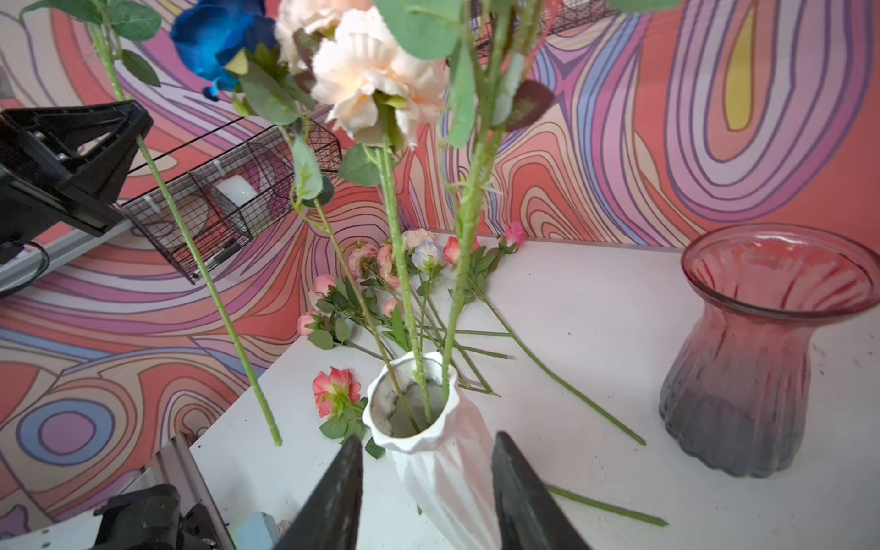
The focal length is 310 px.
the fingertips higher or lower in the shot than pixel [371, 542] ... Higher
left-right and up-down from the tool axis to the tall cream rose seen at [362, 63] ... Left by 29 millimetres, up by 107 millimetres
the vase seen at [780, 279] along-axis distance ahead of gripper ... 149 millimetres
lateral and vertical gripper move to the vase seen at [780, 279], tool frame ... Right by 285 millimetres, down by 24 millimetres
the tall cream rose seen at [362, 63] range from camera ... 161 millimetres
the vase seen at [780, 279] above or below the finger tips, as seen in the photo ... Above
